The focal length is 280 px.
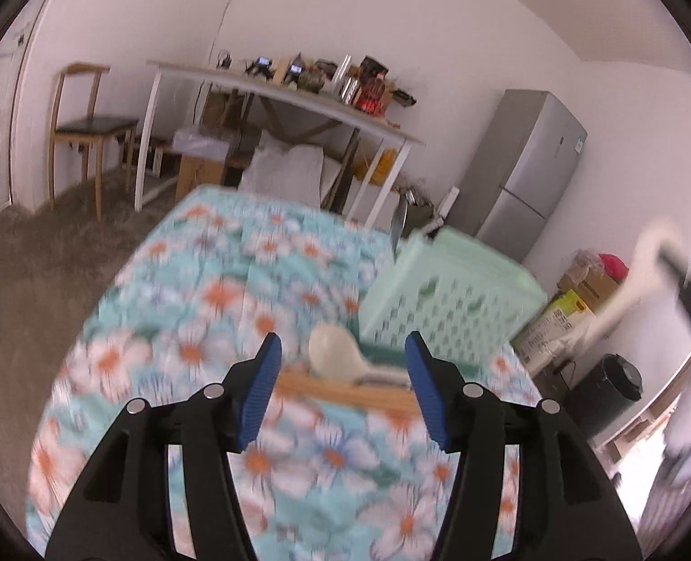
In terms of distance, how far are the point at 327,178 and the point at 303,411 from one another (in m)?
1.540

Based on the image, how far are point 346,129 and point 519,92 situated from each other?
1.521m

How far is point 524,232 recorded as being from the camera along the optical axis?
187.5 cm

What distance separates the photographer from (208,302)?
0.753ft

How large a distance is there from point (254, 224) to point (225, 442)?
1.136 ft

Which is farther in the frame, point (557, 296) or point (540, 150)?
point (540, 150)

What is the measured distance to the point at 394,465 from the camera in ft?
0.604

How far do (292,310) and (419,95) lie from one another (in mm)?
2274

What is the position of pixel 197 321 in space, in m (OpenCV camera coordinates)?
(-0.123, 0.035, 0.206)

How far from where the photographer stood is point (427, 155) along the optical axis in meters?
2.107

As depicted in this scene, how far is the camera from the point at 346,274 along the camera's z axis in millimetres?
369

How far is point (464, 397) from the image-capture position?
0.071 metres

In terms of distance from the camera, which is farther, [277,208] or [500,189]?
[500,189]

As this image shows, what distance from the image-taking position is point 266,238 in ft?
1.140

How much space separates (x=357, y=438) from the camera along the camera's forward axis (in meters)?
0.194

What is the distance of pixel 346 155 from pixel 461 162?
1154 mm

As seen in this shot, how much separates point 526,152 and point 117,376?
7.337ft

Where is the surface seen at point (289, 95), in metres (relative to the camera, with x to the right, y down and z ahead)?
(-0.204, -0.677, 0.837)

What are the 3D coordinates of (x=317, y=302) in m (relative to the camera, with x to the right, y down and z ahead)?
(-0.030, 0.024, 0.297)

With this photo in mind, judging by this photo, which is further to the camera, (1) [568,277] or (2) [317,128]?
(2) [317,128]

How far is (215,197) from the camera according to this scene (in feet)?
1.370

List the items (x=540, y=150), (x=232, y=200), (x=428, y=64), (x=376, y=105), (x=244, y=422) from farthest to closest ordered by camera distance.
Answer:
(x=428, y=64)
(x=540, y=150)
(x=376, y=105)
(x=232, y=200)
(x=244, y=422)

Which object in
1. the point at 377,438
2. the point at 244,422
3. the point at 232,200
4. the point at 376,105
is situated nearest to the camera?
the point at 244,422
